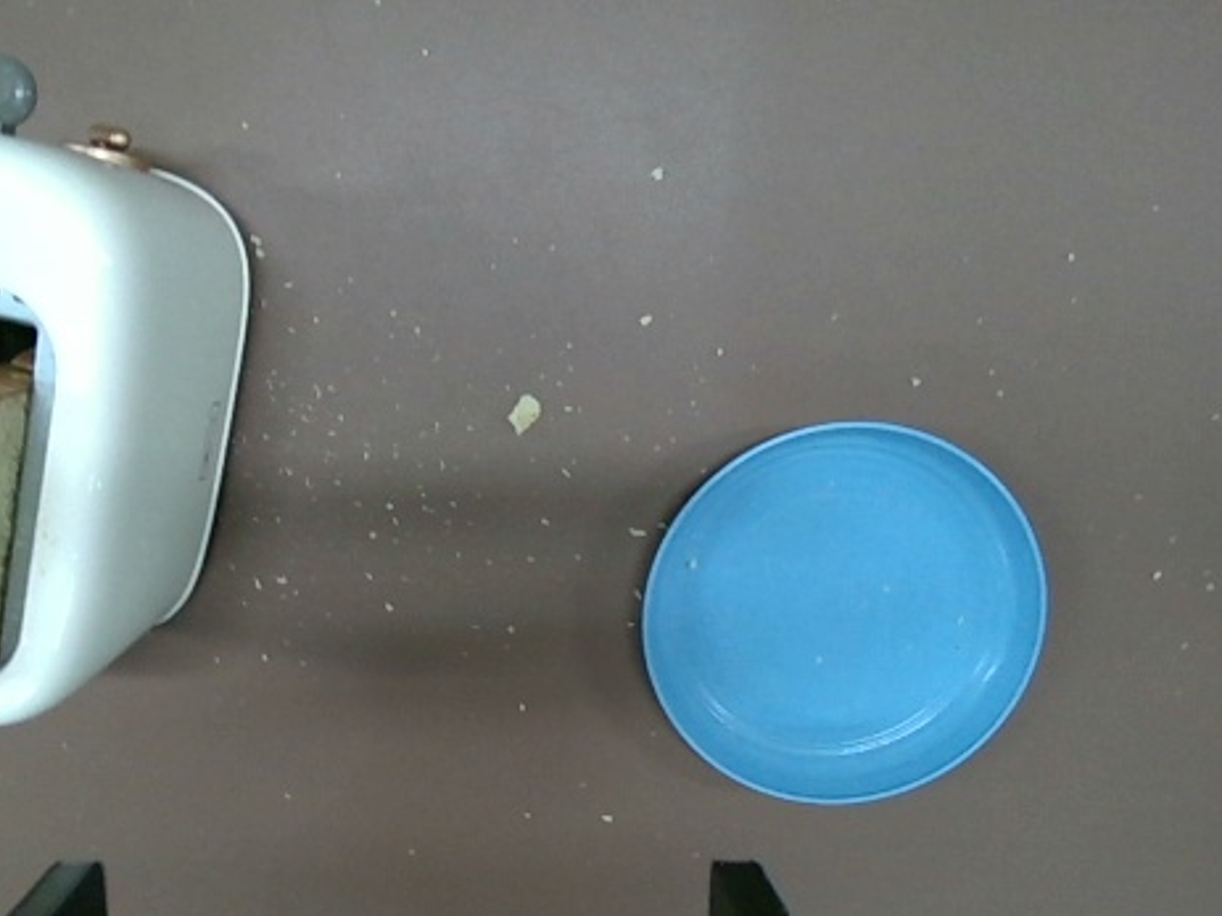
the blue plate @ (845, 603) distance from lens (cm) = 52.0
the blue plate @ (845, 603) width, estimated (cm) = 19.7
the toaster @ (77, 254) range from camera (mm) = 350
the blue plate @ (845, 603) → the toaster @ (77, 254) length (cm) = 39.2
